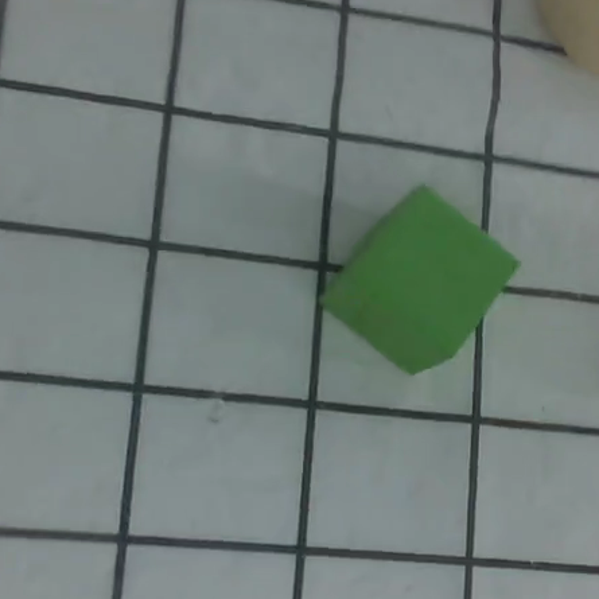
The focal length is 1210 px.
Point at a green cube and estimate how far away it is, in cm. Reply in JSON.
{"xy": [420, 283], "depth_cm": 31.0}
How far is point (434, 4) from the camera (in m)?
0.37
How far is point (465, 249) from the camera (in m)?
0.31
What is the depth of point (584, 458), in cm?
35.1
